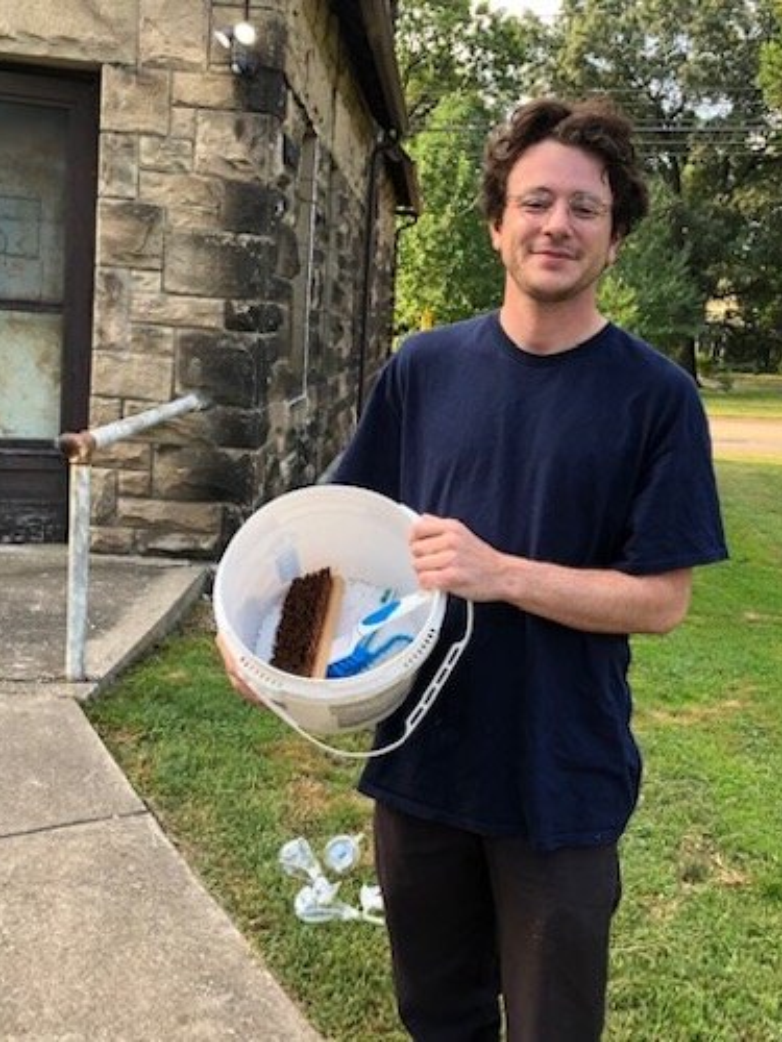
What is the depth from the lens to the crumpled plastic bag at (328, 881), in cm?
278.9
